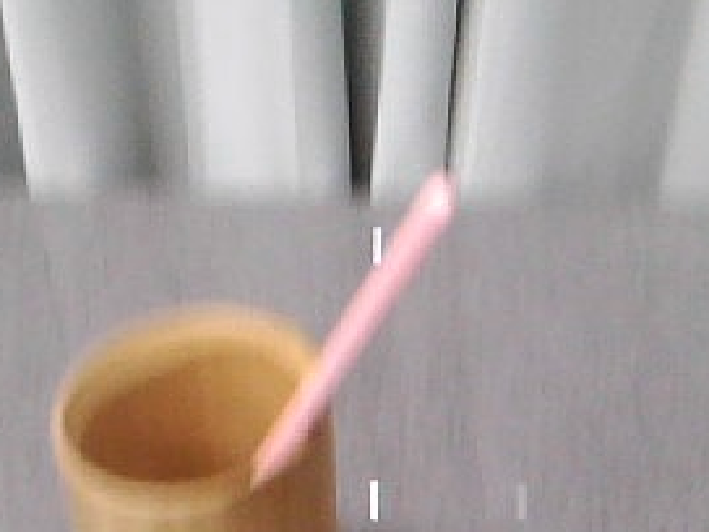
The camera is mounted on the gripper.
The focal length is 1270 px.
What's the z-distance of the point at (465, 408) from the camera? (in centimeters) A rough figure will do. 56 centimetres
Would you say the point at (50, 121) sits under 150 centimetres away from the camera? Yes or no? yes
How far is the point at (465, 61) from me, looking through this camera? (in centimeters) A rough figure will do. 67 centimetres
In the actual world, the point at (465, 408) is how far from the point at (337, 144)? (in centimeters) A rough figure will do. 20 centimetres
